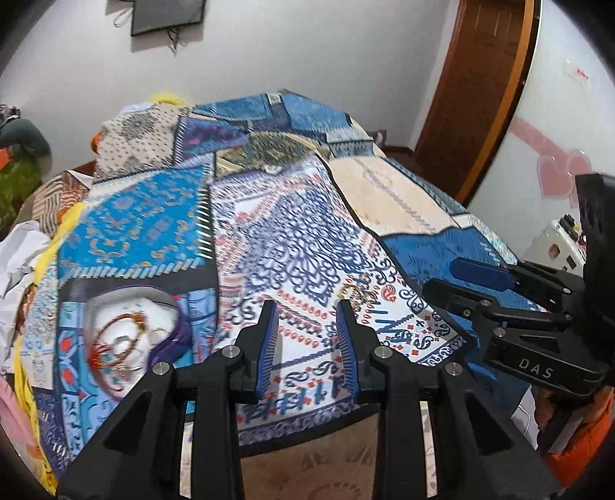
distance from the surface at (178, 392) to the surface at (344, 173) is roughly 34.1 cm
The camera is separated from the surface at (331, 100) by 145.3 cm.
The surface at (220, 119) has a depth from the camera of 57.7 cm.
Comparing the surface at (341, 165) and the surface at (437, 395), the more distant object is the surface at (341, 165).
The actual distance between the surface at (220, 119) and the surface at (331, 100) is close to 118.7 cm.
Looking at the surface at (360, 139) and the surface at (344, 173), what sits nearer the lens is the surface at (344, 173).
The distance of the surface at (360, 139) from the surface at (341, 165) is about 28.0 cm.
